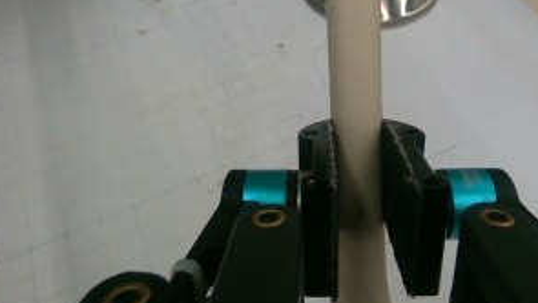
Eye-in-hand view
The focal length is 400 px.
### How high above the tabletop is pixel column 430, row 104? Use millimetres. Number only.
0

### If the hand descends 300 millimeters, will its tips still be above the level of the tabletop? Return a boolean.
false

